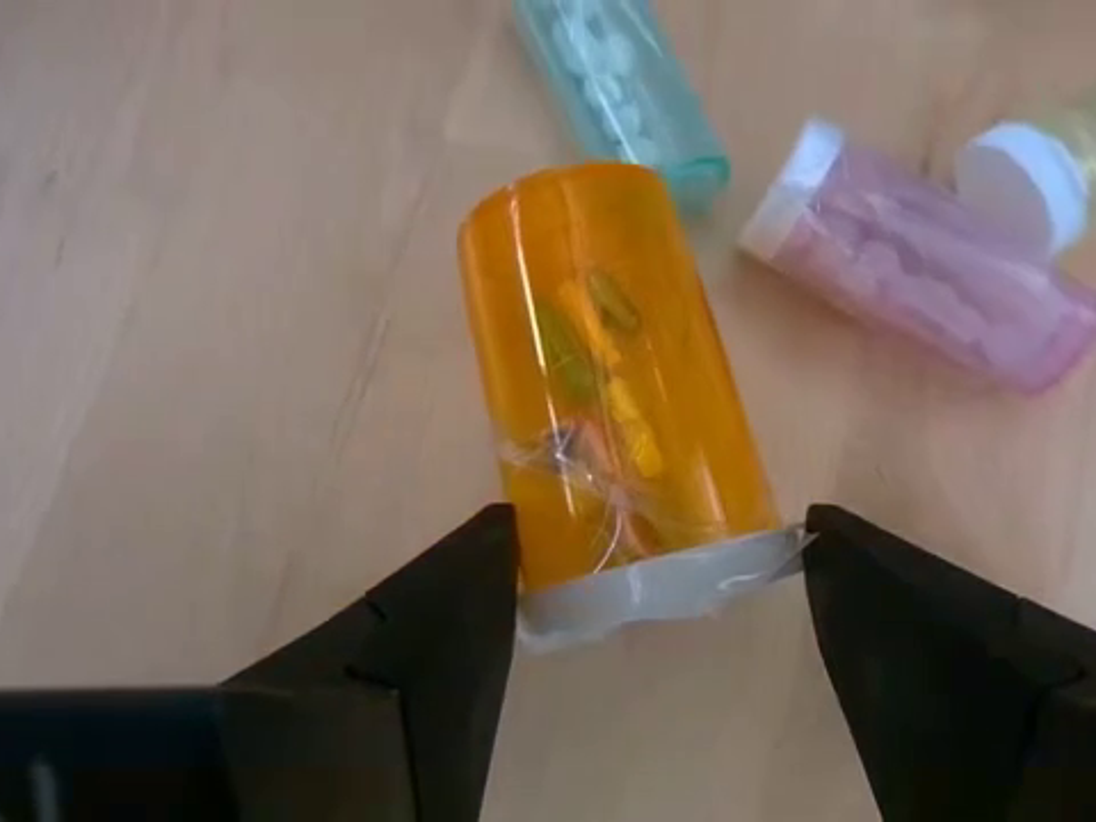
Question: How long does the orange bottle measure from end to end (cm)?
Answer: Around 5.8 centimeters.

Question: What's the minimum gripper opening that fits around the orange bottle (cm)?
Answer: Around 3.5 centimeters.

